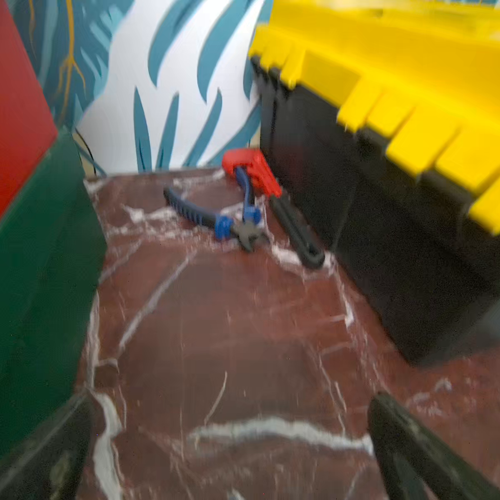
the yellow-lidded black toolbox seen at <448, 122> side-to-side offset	10.4 cm right
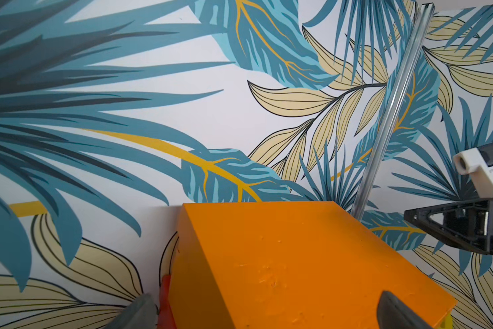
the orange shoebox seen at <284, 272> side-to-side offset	2.2 cm right
